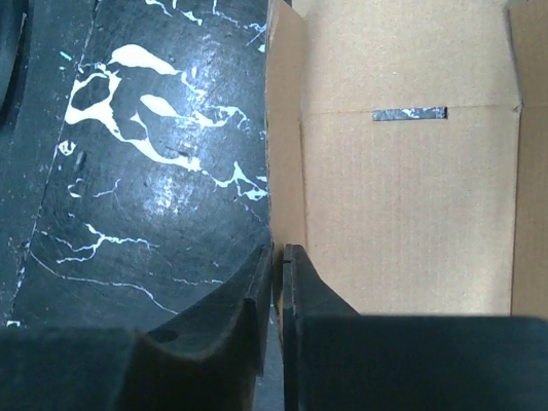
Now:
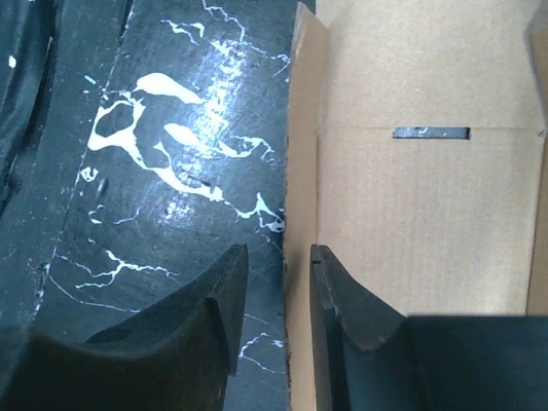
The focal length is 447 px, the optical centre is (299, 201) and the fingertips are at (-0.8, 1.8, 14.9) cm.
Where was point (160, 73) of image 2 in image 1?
[135, 45]
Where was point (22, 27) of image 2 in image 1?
out of view
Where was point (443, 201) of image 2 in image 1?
[426, 180]
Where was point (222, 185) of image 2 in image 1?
[199, 155]
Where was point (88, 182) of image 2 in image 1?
[67, 156]
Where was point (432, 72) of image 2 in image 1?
[407, 55]
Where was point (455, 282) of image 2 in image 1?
[442, 257]
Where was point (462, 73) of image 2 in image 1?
[436, 55]
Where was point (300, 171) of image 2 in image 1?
[283, 153]
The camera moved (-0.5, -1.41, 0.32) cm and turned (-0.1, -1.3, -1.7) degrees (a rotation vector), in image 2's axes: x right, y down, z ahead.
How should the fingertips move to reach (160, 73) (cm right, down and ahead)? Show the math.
In image 1: (135, 45)
Lens distortion: small
With the camera's turn undone = (135, 45) rotated by (0.1, 1.3, 1.7) degrees = (151, 41)
Shift in y = 41 - 73 = -32 px
Pixels from centre = 41 - 201 = -160 px
Depth = (focal length * move down - pixels from centre * move ahead) / shift = (447 * (-1.41) - (-160) * 0.32) / (-32) = (-630.27 - (-51.2)) / (-32) = -579.07 / (-32) = 18.1 cm
Right of the camera = (x - centre x) * depth / focal length = (160 - 299) * 18.1 / 447 = -5.6 cm
Down from the camera = (y - centre y) * depth / focal length = (73 - 201) * 18.1 / 447 = -5.2 cm
From the fingertips = (right, down, depth) - fingertips = (-5.6, -5.2, 18.1) - (-0.8, 1.8, 14.9) = (-4.8, -7.0, 3.2) cm
Is that point where the fingertips would close? no
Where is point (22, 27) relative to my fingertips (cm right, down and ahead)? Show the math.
In image 1: out of view, so can't triangulate
Depth by eye: about 17.6 cm
Right of the camera: about -11.0 cm
Down from the camera: about -7.0 cm
From the fingertips = (right, down, depth) - fingertips = (-11.0, -7.0, 17.6) - (-0.8, 1.8, 14.9) = (-10.2, -8.8, 2.7) cm
Is that point where the fingertips would close? no
